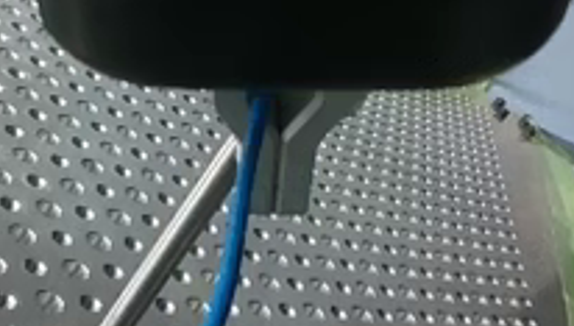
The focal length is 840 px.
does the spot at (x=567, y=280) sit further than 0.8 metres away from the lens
no
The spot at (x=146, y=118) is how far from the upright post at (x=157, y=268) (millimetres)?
178 millimetres
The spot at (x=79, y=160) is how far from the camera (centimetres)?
31.2 centimetres
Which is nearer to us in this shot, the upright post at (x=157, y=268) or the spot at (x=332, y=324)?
the upright post at (x=157, y=268)
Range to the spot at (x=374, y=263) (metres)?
0.384 metres
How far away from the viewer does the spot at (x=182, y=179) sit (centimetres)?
34.7 centimetres
